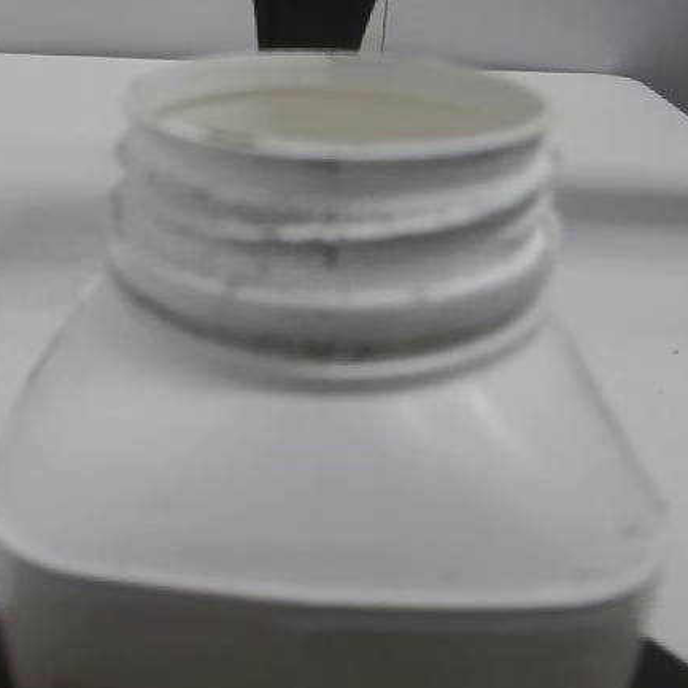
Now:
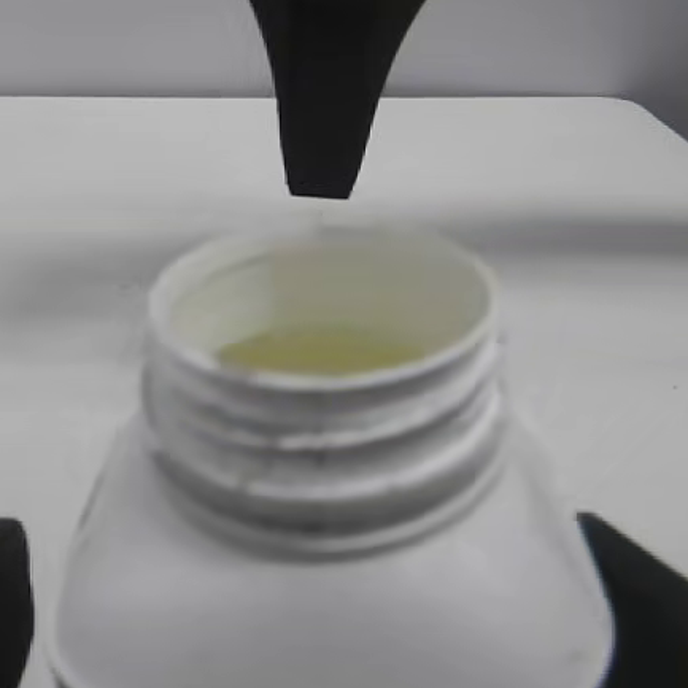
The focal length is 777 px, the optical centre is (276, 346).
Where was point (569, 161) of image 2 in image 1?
[571, 131]
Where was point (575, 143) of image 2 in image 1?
[577, 115]
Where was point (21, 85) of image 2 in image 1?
[8, 42]
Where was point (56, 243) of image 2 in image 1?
[36, 190]
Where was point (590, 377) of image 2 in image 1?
[593, 332]
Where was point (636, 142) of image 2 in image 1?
[638, 116]
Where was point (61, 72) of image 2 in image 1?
[50, 30]
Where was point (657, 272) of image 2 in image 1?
[661, 236]
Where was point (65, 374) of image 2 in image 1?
[40, 314]
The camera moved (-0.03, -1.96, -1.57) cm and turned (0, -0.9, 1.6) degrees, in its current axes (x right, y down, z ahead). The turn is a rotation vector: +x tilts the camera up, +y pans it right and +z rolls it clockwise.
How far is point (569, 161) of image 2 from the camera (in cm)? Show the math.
In image 1: (571, 131)
Lens distortion: small
With the camera's turn undone = (571, 131) rotated by (0, 0.9, -1.6) degrees = (579, 121)
Parallax in y = 121 - 161 = -40 px
Pixels from centre = 121 - 346 = -225 px
Depth = (focal length * move down - pixels from centre * move ahead) / parallax = (777 * (-1.96) - (-225) * (-1.57)) / (-40) = (-1522.92 - 353.25) / (-40) = -1876.17 / (-40) = 46.9 cm
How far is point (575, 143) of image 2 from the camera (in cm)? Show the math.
In image 1: (577, 115)
Lens distortion: small
With the camera's turn undone = (577, 115) rotated by (0, 0.9, -1.6) degrees = (584, 105)
Parallax in y = 105 - 143 = -38 px
Pixels from centre = 105 - 346 = -241 px
Depth = (focal length * move down - pixels from centre * move ahead) / parallax = (777 * (-1.96) - (-241) * (-1.57)) / (-38) = (-1522.92 - 378.37) / (-38) = -1901.29 / (-38) = 50.0 cm
